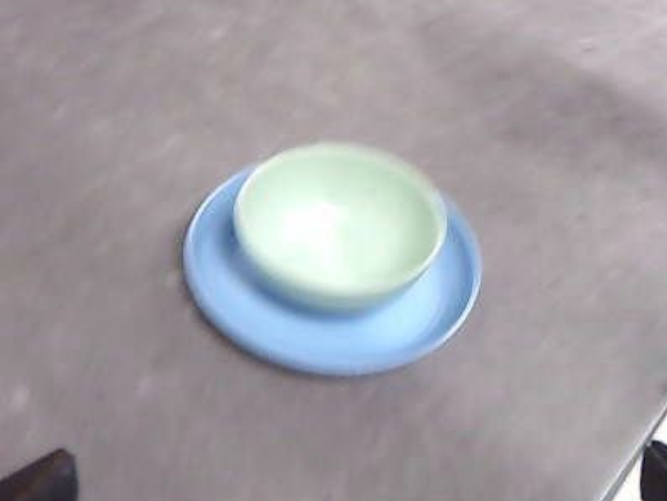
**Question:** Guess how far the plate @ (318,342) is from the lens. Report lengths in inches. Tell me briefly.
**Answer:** 19.3 inches from the camera.

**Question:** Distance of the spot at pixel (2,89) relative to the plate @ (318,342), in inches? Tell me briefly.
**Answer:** approx 14.1 inches

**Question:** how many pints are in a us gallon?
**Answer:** 8 pints

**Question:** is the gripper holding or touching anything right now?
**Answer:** no, nothing

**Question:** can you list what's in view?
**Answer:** a pale green bowl, a blue plate, a grey tabletop and dark gripper tips

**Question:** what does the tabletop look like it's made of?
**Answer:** maybe metal or stone, a smooth grey surface

